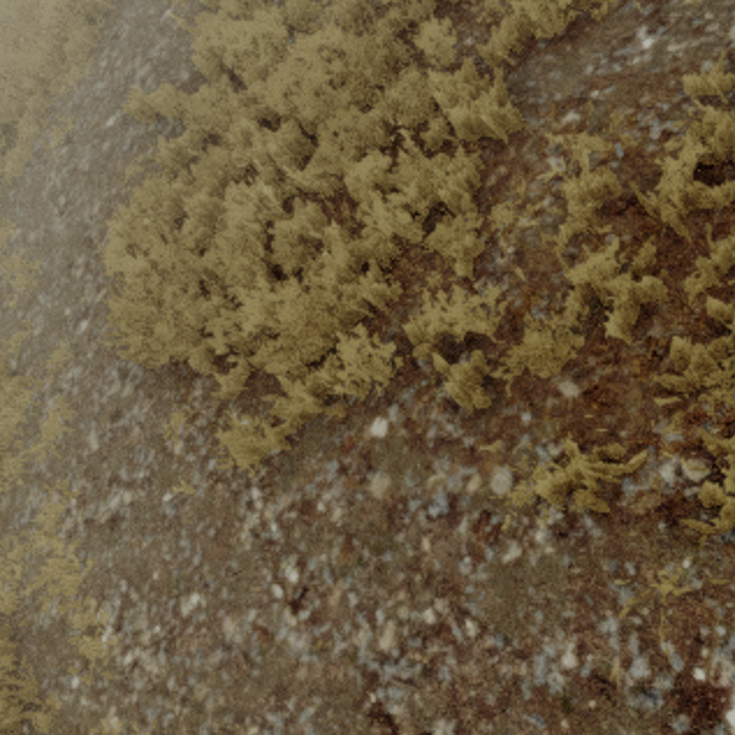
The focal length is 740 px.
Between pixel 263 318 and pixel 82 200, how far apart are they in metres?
5.13

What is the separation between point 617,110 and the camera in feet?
18.6

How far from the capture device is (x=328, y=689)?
507cm

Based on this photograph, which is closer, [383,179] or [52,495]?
[383,179]

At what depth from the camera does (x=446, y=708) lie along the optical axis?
4.59 m

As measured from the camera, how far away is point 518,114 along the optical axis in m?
5.97

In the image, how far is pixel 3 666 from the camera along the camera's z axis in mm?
7060

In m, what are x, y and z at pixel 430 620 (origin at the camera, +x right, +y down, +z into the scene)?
(0.40, 1.67, 4.87)

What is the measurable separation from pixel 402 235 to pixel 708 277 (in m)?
2.32

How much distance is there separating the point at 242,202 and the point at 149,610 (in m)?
4.04

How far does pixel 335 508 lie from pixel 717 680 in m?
2.74

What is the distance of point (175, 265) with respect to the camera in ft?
25.2

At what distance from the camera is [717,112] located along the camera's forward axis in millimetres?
4842

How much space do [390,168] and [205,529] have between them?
11.8 feet

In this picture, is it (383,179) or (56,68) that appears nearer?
(383,179)

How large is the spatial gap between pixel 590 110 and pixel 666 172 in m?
1.13

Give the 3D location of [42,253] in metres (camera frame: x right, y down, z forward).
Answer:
(-4.46, -1.54, 9.93)

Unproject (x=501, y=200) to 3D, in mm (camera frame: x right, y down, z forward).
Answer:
(1034, -1300, 5920)

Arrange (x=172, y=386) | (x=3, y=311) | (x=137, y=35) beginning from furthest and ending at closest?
(x=137, y=35) > (x=3, y=311) > (x=172, y=386)

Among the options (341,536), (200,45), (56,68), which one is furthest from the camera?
(56,68)

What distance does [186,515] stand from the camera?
6.48 m

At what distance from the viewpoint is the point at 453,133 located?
651 cm

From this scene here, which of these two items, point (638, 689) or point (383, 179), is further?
point (383, 179)
